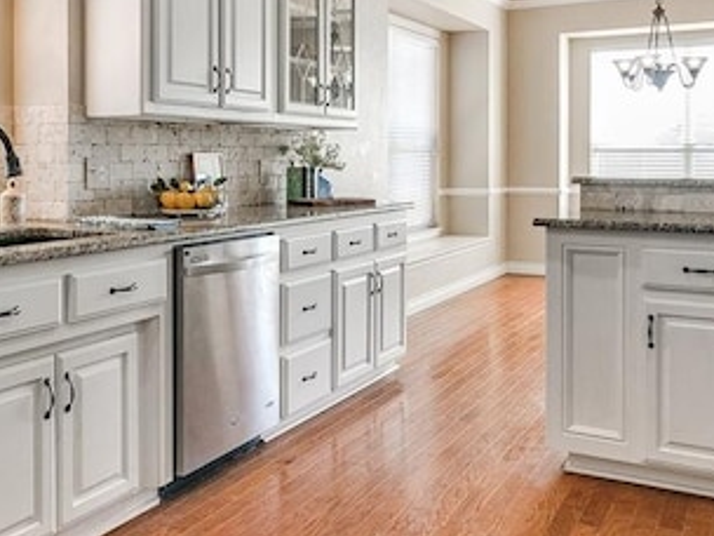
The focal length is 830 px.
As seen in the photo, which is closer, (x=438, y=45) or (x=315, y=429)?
(x=315, y=429)

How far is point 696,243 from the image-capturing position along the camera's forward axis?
9.21 ft

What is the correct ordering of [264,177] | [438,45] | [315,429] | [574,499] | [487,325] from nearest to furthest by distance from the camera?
[574,499] → [315,429] → [264,177] → [487,325] → [438,45]

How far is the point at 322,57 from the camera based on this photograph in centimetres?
416

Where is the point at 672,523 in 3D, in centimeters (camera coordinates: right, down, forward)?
(102, 81, 279)

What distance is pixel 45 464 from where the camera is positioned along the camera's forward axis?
7.84ft

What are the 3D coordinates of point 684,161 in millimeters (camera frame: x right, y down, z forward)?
(2996, -986, 7483)

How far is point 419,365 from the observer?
4702 millimetres

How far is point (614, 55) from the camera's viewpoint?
7689 millimetres

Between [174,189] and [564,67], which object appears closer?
[174,189]

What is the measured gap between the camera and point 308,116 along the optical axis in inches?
161

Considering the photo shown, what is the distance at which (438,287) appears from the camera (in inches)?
262

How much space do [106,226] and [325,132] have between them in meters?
2.19

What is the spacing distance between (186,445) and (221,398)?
0.72 ft

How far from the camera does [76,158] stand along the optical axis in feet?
10.5

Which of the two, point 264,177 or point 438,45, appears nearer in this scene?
point 264,177

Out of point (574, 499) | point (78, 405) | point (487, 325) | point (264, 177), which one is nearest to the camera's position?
point (78, 405)

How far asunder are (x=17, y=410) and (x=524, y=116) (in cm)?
639

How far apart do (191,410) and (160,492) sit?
11.5 inches

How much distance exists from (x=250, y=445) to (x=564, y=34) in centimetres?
560

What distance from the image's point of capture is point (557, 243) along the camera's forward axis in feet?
10.0

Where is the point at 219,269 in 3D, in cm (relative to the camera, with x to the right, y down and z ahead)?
(-49, 0, 299)

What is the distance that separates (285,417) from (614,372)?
133 centimetres
